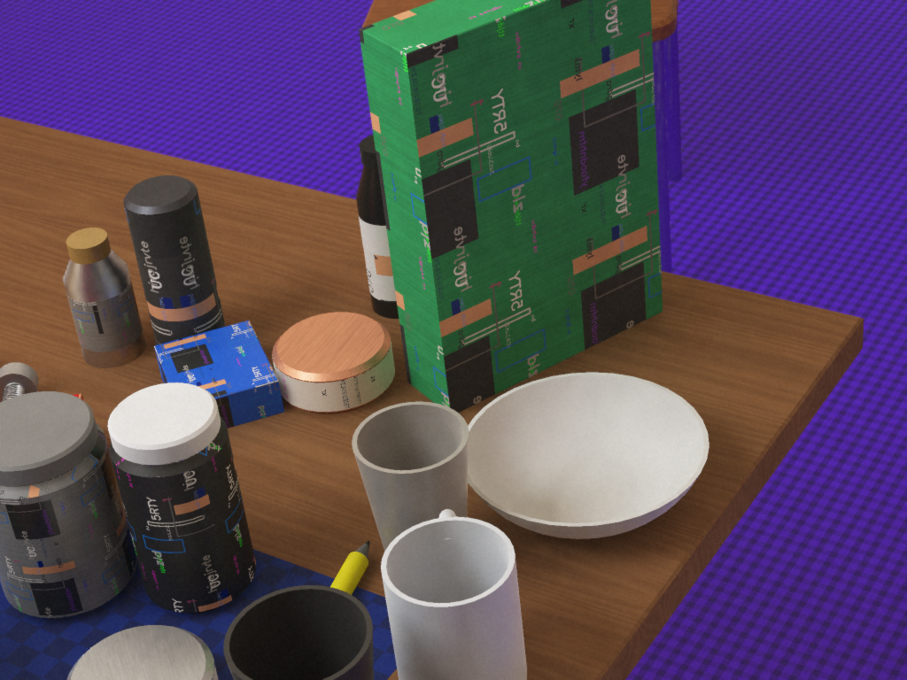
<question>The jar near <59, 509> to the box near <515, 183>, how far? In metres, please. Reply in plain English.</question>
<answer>Taking depth into account, the jar near <59, 509> and the box near <515, 183> are 0.36 metres apart.</answer>
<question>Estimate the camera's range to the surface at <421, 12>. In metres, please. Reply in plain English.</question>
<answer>The distance between the lens and the surface at <421, 12> is 1.12 metres.</answer>
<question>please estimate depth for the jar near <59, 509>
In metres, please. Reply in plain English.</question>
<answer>The estimated depth of the jar near <59, 509> from the camera is 1.04 metres.</answer>
